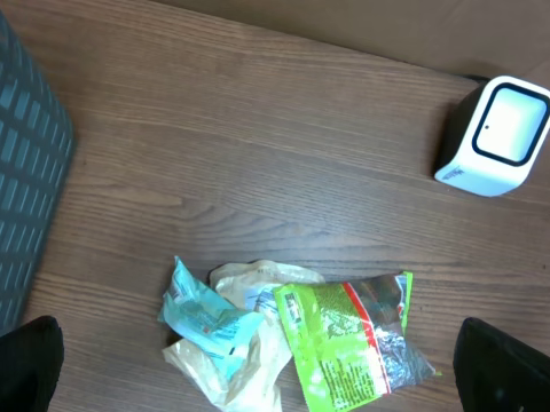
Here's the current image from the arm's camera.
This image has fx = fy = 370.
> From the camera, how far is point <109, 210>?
Roughly 0.441 metres from the viewpoint.
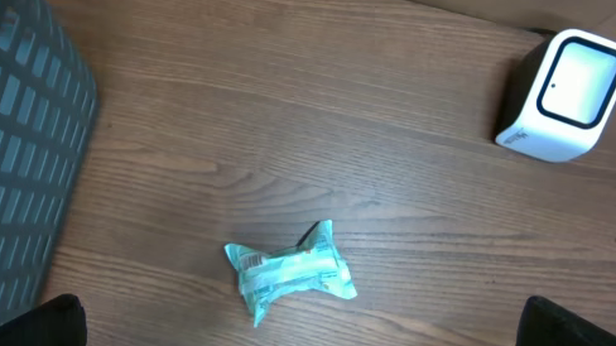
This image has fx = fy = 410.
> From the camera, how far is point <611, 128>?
Roughly 0.514 metres from the viewpoint.
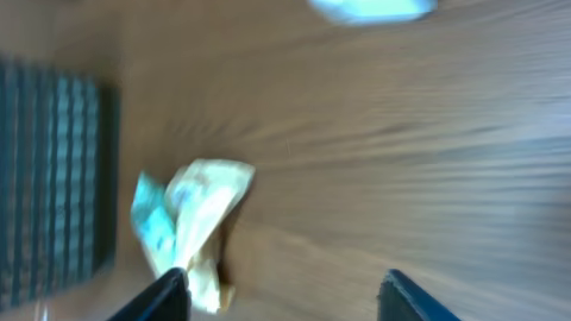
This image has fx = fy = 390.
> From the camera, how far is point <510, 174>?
Roughly 0.284 metres from the viewpoint.
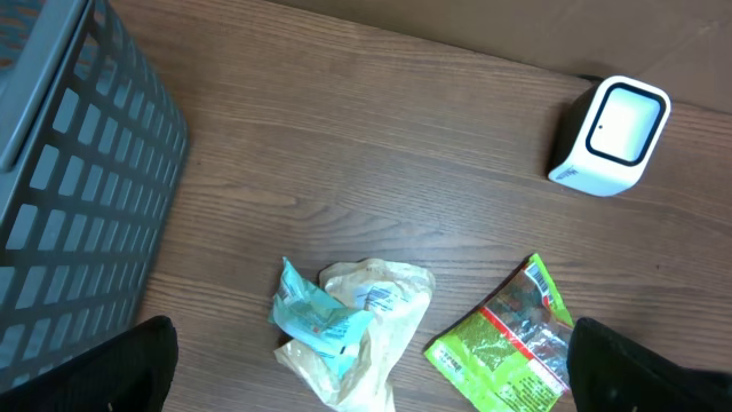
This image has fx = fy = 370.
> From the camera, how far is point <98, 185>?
Roughly 0.282 metres from the viewpoint.
